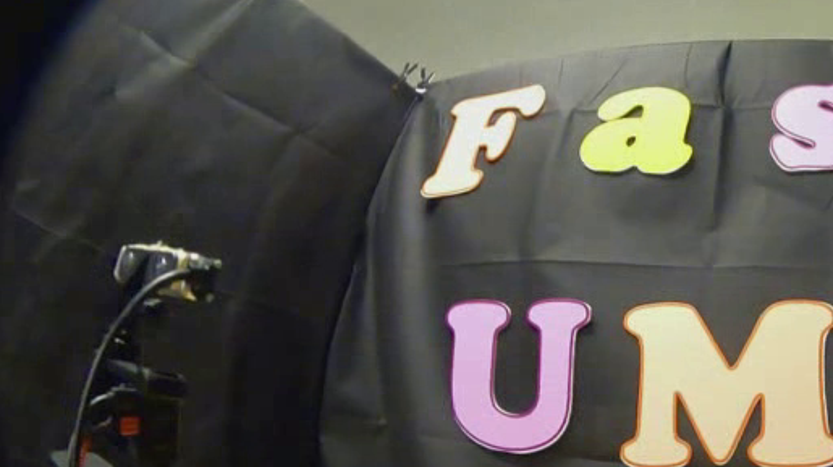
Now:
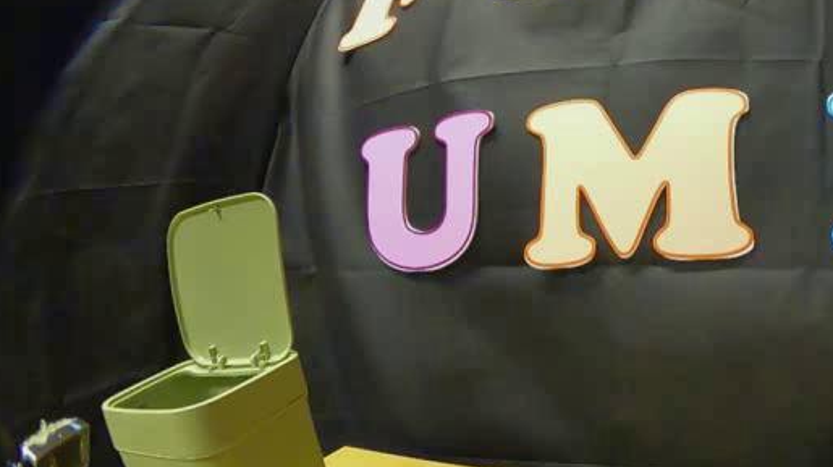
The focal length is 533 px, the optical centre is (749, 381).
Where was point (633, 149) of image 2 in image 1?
[729, 360]
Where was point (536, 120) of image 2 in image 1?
[633, 319]
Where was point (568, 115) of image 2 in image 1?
[665, 318]
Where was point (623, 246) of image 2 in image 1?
[718, 453]
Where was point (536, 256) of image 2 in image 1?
[631, 456]
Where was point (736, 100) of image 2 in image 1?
[825, 314]
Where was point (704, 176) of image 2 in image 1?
[796, 391]
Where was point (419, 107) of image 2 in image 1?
[511, 282]
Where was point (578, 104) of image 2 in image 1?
[674, 307]
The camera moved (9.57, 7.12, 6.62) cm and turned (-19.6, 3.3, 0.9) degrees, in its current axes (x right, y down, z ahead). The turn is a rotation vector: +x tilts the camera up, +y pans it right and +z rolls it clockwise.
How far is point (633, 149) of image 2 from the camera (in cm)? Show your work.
In image 1: (729, 360)
Lens distortion: too large to triangulate
Estimated depth ≈ 76.0 cm
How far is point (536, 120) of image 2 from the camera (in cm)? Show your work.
In image 1: (633, 319)
Lens distortion: too large to triangulate
Estimated depth ≈ 75.6 cm
